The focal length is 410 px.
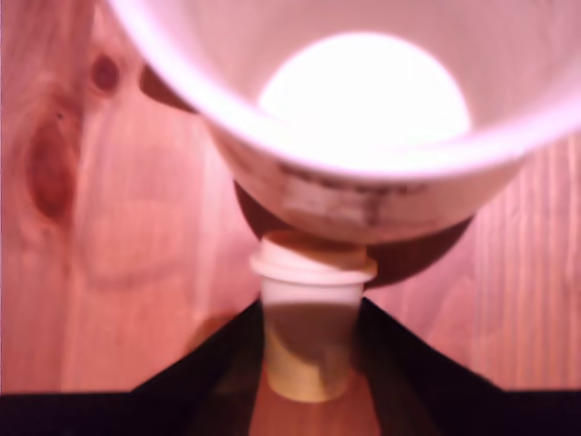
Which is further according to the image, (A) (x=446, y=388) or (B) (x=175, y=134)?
(B) (x=175, y=134)

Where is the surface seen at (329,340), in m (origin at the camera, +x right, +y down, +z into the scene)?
(0.011, 0.033, 0.111)

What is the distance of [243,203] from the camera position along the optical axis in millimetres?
146

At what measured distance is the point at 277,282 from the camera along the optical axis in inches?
4.29

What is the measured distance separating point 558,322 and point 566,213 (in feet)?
0.11

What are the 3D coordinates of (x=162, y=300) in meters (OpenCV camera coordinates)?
(-0.045, 0.029, 0.147)

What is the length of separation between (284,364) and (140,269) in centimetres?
6.7

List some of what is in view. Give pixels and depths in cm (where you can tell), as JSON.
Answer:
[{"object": "capsule", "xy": [310, 318], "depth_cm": 10.9}, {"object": "cup", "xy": [363, 195]}]

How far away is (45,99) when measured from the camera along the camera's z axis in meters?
0.16

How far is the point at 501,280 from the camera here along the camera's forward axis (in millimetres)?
134

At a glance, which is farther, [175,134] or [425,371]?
[175,134]

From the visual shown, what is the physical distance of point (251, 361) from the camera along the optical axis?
112mm

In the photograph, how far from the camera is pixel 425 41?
138mm

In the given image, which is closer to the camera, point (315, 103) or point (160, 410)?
point (160, 410)

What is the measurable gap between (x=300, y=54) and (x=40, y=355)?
143 mm

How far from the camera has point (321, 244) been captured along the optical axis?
0.364 ft

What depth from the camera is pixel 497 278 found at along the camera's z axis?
134 mm
